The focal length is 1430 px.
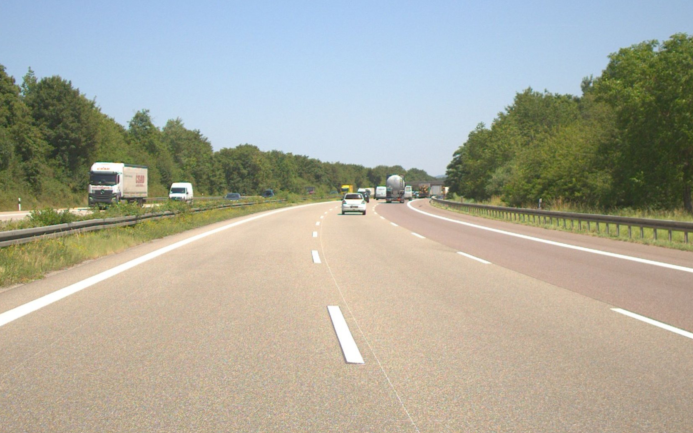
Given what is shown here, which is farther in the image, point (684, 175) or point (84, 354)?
point (684, 175)

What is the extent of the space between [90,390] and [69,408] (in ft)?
2.54

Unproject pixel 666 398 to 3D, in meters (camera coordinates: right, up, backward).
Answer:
(2.47, -1.39, -11.02)

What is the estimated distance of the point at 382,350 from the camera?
1406 centimetres

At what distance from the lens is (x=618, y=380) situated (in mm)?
12113

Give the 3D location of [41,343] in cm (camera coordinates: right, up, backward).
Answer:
(-306, -127, -1430)

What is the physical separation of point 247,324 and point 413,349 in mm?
3129

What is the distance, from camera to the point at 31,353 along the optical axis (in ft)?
44.2

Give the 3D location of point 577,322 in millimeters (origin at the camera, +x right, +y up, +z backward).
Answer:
(2792, -1275, -17247)

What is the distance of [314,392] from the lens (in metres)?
11.0

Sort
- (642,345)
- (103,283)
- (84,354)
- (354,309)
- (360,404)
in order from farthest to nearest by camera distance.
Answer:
1. (103,283)
2. (354,309)
3. (642,345)
4. (84,354)
5. (360,404)

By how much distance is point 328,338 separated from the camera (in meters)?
15.1

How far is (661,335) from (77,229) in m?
21.8

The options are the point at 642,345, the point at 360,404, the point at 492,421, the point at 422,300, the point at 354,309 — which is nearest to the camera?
the point at 492,421

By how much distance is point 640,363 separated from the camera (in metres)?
13.3

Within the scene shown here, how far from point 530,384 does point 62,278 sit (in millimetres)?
14679

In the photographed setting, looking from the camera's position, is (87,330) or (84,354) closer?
(84,354)

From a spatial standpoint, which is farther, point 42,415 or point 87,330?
point 87,330

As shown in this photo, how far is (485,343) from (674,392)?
144 inches

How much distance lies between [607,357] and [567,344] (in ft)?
3.61

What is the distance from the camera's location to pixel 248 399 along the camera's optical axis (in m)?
10.6

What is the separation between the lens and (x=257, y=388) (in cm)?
1130

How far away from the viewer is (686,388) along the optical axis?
38.0ft
